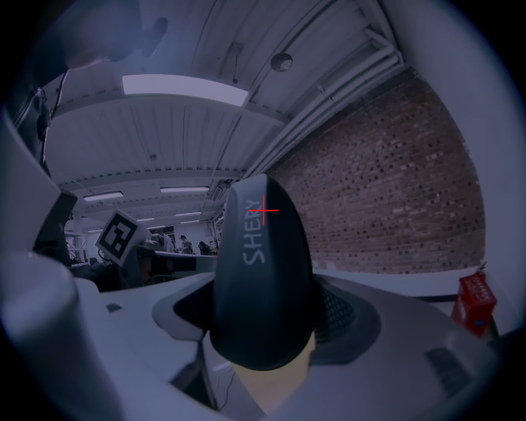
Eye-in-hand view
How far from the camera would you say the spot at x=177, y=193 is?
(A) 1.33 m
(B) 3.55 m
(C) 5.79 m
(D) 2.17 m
B
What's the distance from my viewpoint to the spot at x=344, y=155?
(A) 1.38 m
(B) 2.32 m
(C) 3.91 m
A
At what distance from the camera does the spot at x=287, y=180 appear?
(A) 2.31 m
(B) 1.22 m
A
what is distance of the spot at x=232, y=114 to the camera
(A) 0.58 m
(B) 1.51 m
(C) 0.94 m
B
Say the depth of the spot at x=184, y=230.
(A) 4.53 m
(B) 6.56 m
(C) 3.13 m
A
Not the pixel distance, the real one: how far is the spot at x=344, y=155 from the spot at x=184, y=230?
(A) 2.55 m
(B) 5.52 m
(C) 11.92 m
B
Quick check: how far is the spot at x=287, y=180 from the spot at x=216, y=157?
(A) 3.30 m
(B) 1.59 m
B
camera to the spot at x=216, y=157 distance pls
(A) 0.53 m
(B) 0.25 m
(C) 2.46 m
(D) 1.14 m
C
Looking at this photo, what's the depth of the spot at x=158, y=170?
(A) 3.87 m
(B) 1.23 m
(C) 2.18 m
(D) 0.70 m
C
